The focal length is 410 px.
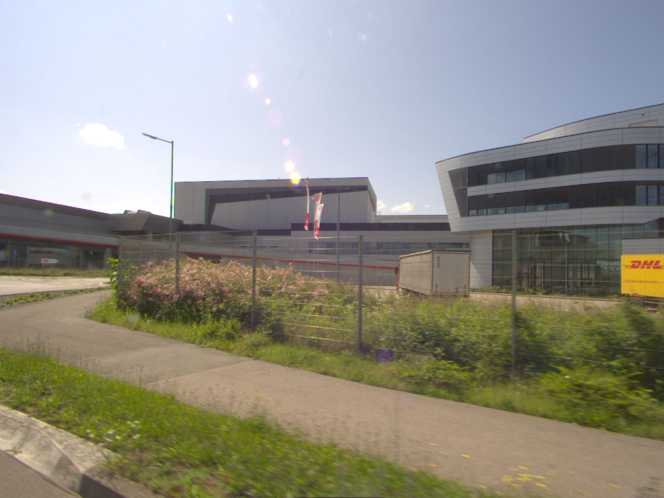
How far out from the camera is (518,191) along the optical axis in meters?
52.7

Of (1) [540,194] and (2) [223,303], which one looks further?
(1) [540,194]

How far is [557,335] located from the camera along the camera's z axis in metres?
6.15

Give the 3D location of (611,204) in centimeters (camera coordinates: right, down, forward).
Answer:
(3210, -490, 4652)

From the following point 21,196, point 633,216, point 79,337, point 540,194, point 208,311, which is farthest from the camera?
point 21,196

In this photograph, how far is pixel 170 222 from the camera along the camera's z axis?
77.0 feet

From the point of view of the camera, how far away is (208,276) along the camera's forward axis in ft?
33.5

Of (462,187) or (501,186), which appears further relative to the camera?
(462,187)

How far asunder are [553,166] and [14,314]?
2149 inches

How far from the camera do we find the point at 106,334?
8.29 meters

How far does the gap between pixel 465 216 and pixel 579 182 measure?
14527mm

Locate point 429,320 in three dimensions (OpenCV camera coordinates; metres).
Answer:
(1.60, 1.13, 6.65)

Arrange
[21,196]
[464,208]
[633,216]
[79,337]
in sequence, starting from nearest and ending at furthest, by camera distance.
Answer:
[79,337] < [633,216] < [464,208] < [21,196]

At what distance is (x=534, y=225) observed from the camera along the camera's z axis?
51234mm

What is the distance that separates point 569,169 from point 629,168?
5.92 metres

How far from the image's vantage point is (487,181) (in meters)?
55.7

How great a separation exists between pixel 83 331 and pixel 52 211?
285 feet

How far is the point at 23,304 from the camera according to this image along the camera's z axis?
13.5m

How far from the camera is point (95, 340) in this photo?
773 cm

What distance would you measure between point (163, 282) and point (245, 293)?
2764 millimetres

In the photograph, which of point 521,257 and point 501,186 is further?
point 501,186

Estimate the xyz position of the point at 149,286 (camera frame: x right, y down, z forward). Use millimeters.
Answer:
(-4729, 942, 10596)

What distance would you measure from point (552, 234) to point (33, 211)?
91.4 meters
